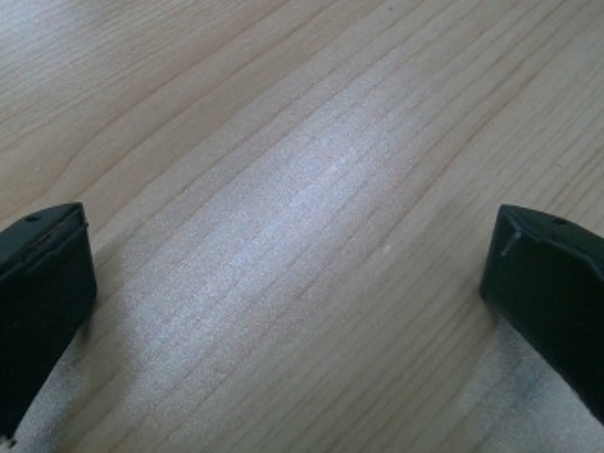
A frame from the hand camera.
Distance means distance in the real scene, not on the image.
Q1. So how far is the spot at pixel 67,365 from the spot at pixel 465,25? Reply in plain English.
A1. Roughly 15.4 cm.

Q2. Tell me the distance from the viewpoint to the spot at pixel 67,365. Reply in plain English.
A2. 8.7 cm from the camera.

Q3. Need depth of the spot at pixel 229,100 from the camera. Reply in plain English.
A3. Roughly 11.9 cm from the viewpoint.

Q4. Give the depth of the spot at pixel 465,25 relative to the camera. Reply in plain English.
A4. Close to 14.0 cm.

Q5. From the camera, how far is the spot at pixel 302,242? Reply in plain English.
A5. 10.5 cm.

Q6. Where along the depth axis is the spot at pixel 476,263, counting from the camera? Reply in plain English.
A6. I'd estimate 10.8 cm.

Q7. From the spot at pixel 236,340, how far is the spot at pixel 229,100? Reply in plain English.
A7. The distance is about 6.9 cm.

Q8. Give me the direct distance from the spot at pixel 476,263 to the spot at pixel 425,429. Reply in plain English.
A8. My estimate is 4.2 cm.

